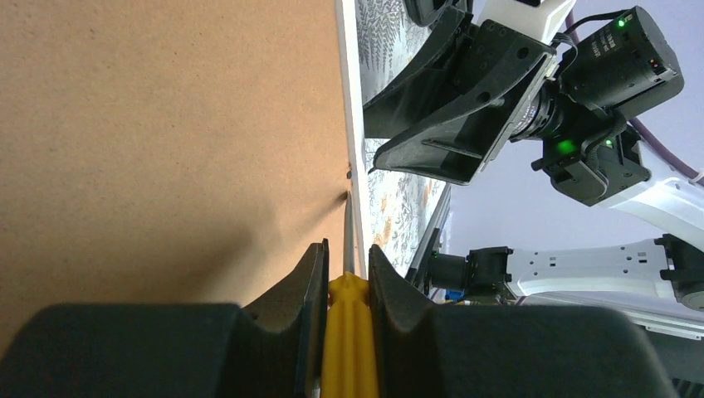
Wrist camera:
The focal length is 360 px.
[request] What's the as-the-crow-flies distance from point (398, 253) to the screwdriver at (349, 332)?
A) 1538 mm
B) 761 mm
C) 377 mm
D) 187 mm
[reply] C)
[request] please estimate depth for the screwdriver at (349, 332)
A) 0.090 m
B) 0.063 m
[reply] A)
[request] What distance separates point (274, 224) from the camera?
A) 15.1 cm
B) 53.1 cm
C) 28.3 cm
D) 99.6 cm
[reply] A)
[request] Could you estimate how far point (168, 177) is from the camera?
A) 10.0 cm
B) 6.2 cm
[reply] A)
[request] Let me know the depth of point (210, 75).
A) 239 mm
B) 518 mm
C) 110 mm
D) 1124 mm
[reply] C)
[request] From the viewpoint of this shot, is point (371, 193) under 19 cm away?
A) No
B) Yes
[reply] A)
